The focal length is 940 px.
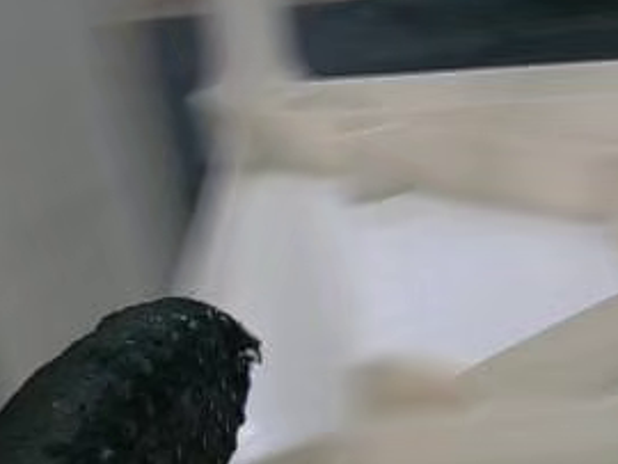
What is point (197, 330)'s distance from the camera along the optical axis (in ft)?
0.319

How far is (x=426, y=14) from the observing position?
0.782 m

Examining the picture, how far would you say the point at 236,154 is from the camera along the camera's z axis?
0.427 metres

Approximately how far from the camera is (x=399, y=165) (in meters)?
0.412

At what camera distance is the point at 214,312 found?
104 mm
